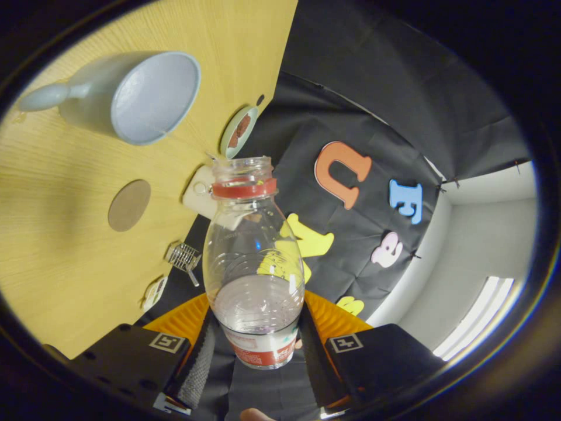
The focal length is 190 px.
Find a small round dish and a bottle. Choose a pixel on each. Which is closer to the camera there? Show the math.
Small round dish: pixel (230, 151), depth ≈ 62.8 cm
Bottle: pixel (253, 278), depth ≈ 9.3 cm
Comparison: 9.3 < 62.8
Answer: bottle
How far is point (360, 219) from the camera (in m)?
0.937
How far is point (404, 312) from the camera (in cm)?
125.7
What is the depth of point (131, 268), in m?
0.436
